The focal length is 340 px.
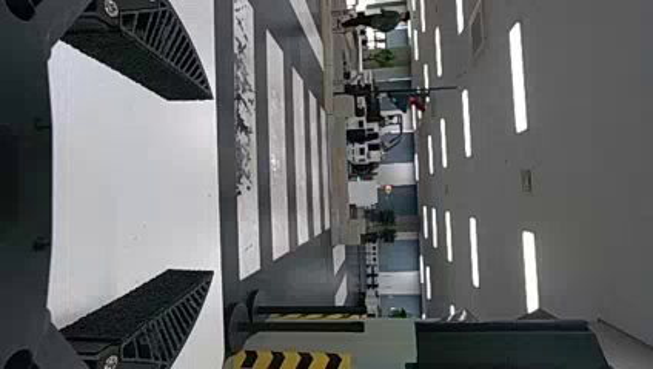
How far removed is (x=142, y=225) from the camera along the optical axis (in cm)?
42.1

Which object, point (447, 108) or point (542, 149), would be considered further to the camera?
point (447, 108)

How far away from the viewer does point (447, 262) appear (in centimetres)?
866.3

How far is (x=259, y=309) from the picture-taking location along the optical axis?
103.00 inches

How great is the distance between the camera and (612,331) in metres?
2.383

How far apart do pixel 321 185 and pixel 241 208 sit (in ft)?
10.873

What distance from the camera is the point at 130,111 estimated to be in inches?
16.23

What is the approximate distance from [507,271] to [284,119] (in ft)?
11.773

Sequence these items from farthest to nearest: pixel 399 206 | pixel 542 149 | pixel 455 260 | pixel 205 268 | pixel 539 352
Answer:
1. pixel 399 206
2. pixel 455 260
3. pixel 542 149
4. pixel 539 352
5. pixel 205 268

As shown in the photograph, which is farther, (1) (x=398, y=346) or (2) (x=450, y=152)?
(2) (x=450, y=152)

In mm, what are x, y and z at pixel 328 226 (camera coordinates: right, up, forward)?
(-56, -828, 6335)

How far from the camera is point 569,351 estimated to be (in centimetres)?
133.5

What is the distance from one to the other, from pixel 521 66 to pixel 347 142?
5.876 m

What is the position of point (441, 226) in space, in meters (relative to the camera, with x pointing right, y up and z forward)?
(3.082, -1.235, 9.412)

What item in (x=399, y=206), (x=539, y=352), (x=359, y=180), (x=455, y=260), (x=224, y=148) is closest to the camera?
(x=539, y=352)

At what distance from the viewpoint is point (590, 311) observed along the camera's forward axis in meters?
2.703

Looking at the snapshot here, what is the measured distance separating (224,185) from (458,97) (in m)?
5.972

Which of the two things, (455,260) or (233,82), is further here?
(455,260)

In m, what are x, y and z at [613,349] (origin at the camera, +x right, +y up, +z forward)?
(1.800, -1.068, 2.122)

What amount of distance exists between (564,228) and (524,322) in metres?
2.100

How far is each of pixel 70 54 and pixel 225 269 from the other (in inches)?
80.34

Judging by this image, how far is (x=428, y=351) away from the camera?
1420 millimetres

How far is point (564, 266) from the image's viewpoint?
10.071ft
